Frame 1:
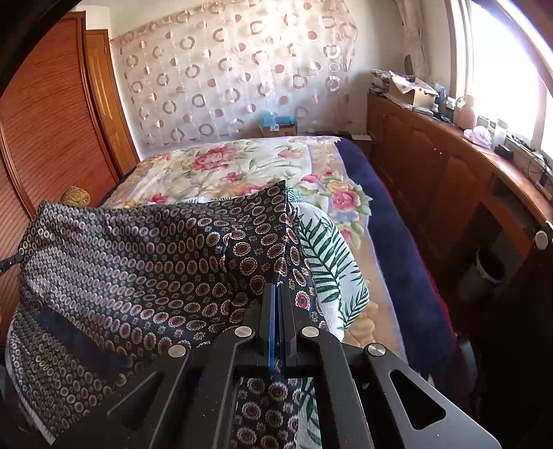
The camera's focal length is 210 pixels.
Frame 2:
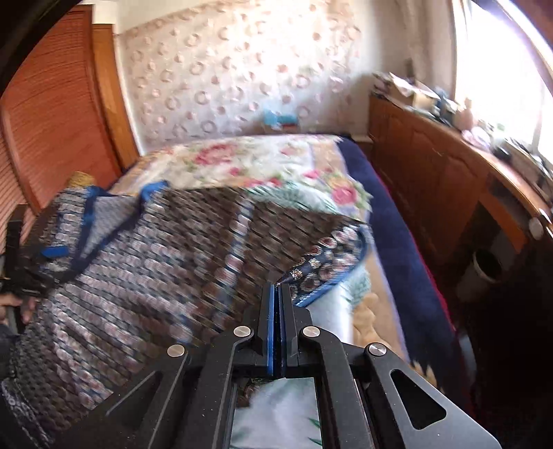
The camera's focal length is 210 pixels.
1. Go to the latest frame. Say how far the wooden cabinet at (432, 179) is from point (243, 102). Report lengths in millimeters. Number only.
1636
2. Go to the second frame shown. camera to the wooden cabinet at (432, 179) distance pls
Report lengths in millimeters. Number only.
944
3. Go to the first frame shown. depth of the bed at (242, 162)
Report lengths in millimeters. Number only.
1078
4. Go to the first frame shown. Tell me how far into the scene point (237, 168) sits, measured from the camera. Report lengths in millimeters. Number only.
1035
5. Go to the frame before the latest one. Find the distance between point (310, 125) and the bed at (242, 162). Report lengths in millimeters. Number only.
1018
